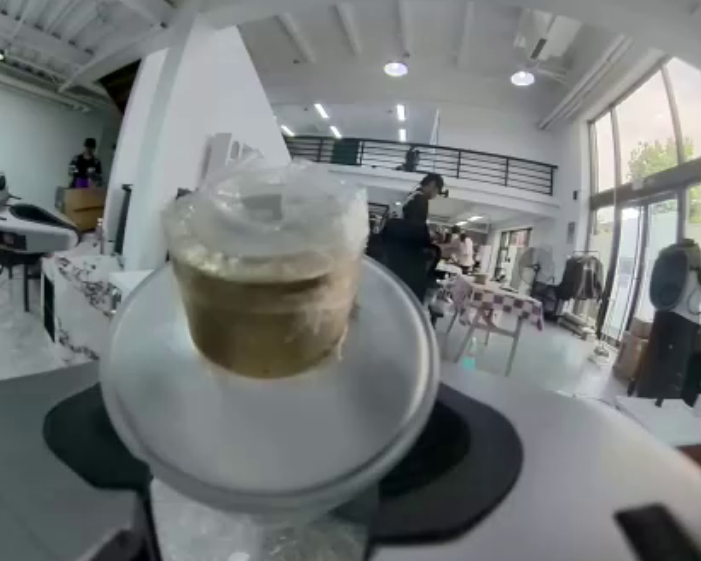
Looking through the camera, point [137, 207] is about 1.2 m away.
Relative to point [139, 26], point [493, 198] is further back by 5.0 m.
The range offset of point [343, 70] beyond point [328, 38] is 1.0 m.
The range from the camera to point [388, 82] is 6.1 m.
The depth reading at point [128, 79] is 1.7 m.
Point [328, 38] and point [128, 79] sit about 5.7 m from each other.
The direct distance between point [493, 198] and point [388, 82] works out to 4.2 m.
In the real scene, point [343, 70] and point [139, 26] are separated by 6.5 m, point to point.
